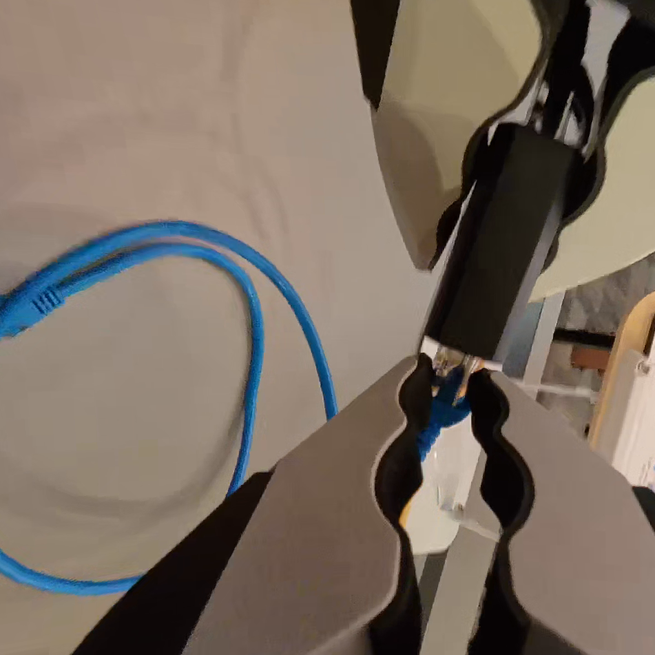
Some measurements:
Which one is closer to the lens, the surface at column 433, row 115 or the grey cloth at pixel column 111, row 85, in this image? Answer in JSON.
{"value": "surface at column 433, row 115"}
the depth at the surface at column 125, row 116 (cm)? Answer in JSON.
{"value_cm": 28}
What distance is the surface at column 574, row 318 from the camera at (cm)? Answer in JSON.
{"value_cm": 272}
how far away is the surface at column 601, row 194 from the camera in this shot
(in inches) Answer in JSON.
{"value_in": 5}
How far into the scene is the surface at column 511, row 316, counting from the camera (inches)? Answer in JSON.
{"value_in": 5}
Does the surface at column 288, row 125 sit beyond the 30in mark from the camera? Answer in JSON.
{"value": false}
